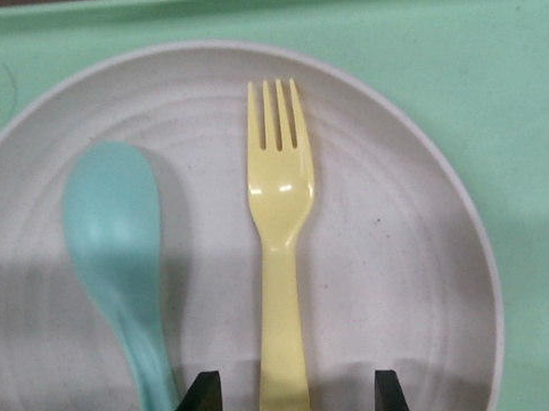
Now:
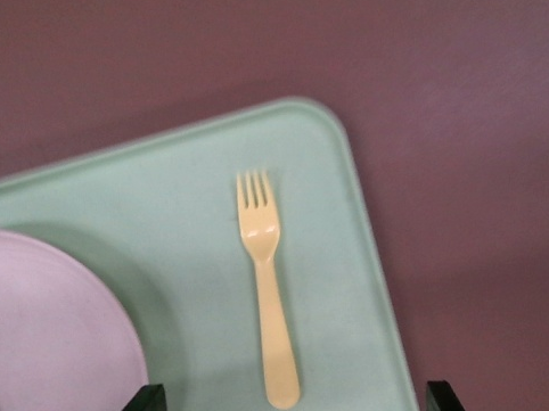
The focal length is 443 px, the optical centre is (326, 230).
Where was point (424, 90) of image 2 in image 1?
out of view
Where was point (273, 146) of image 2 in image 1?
out of view
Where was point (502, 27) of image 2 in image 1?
out of view
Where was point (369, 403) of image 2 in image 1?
out of view
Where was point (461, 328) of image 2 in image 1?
out of view
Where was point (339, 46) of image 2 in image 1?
out of view
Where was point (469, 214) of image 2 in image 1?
out of view
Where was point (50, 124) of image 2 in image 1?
out of view
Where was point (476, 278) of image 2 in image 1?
out of view
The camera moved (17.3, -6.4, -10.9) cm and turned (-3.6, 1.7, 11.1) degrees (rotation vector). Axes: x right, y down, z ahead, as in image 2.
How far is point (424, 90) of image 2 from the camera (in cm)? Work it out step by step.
Match in image 1: out of view, so can't triangulate
Depth by eye ~ 27.4 cm
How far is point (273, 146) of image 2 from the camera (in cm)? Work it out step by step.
Match in image 1: out of view, so can't triangulate
Depth by eye ~ 27.4 cm
